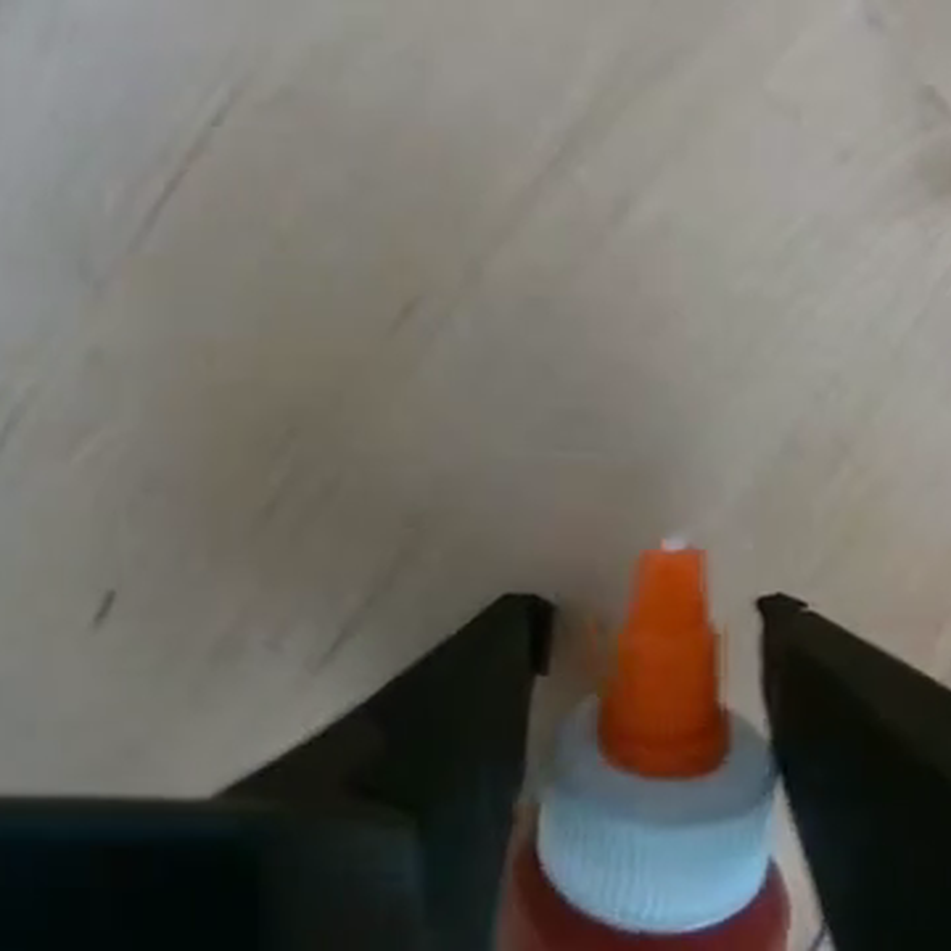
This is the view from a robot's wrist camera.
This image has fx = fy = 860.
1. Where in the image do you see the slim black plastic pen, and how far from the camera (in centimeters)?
Not in the image.
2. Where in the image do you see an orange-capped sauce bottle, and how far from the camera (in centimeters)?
(653, 777), 8.9 cm
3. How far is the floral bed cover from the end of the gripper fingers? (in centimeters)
Floral bed cover not visible.
